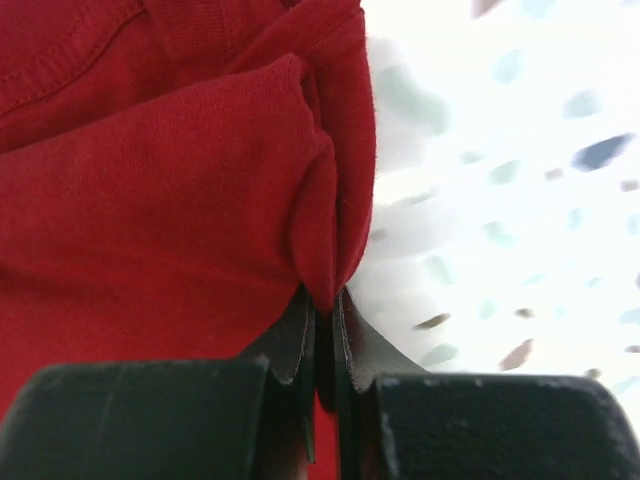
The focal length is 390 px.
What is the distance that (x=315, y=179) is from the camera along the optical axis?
12.7 centimetres

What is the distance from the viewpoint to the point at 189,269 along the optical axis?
5.68 inches

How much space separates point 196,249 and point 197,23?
7.2 centimetres

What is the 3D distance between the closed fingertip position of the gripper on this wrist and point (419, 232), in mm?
47

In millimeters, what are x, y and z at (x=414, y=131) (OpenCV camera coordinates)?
(31, -41, 141)

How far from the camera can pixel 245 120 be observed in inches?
4.63

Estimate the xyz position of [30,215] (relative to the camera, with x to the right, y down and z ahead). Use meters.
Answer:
(-0.098, -0.010, 0.128)

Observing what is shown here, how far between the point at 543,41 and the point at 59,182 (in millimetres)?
166

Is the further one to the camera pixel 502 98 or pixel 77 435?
pixel 502 98

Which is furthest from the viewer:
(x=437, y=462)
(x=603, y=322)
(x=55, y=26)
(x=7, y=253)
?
(x=603, y=322)

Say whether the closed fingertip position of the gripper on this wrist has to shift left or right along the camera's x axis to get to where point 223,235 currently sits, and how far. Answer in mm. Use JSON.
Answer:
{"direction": "left", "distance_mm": 35}

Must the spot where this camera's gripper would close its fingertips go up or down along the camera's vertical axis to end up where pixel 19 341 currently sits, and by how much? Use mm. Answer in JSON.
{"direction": "down", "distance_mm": 21}

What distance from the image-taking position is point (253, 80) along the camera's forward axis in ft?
0.379

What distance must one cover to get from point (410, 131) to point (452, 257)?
5.8cm

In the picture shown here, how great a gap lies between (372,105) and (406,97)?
1.7cm

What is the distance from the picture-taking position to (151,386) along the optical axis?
33mm

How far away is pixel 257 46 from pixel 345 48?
0.027 metres

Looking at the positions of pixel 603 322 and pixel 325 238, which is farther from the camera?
pixel 603 322

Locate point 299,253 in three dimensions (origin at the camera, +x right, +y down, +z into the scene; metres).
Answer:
(-0.009, 0.002, 0.129)

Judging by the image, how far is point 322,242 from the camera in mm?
127

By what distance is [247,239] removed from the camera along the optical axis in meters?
0.135

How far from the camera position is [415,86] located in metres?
0.134

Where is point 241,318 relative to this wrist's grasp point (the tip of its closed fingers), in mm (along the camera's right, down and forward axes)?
(-33, 10, 5)

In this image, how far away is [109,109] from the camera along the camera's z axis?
129 mm

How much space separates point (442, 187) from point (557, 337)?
10.7cm

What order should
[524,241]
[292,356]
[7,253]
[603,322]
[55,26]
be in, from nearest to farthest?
1. [292,356]
2. [55,26]
3. [7,253]
4. [524,241]
5. [603,322]

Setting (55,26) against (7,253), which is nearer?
(55,26)
